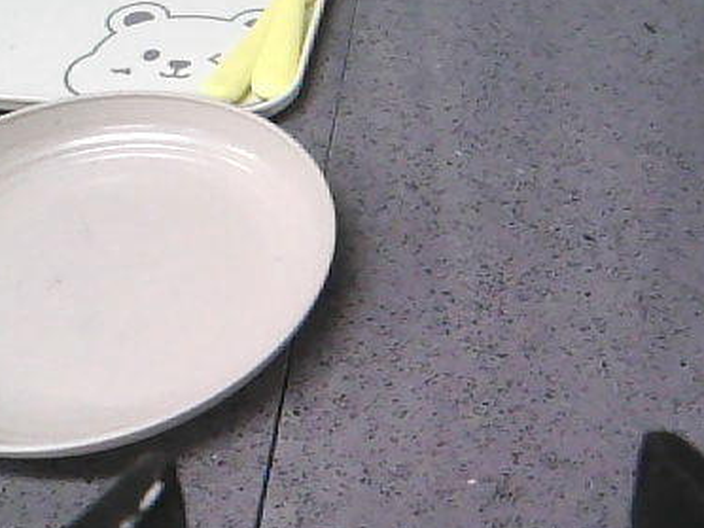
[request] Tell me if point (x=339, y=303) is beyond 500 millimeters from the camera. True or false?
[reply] false
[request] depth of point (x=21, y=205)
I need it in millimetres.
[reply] 440 millimeters
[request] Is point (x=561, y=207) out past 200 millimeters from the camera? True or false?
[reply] true
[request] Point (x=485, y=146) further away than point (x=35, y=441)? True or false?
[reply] true
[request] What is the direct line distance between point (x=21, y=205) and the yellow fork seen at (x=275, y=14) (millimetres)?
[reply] 178 millimeters
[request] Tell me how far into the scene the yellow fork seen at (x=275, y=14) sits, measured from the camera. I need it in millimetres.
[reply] 524 millimeters
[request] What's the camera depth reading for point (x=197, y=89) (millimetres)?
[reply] 498 millimeters
